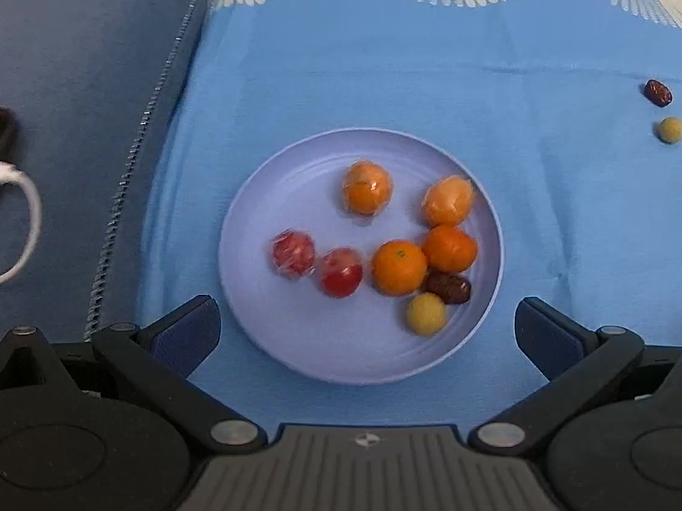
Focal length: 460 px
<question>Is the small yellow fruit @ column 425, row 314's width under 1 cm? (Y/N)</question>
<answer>N.</answer>
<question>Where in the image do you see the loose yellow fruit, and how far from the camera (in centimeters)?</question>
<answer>column 669, row 129, 38 cm</answer>
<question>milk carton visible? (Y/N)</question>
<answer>N.</answer>
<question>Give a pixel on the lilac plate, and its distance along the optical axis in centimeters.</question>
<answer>column 274, row 204, 35 cm</answer>
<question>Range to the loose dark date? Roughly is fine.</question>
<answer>40 cm.</answer>
